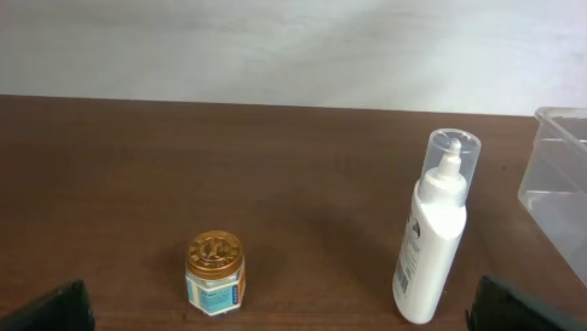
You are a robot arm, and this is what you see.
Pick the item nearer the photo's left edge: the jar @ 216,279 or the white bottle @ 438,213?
the jar
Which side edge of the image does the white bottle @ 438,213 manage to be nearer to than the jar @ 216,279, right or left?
right
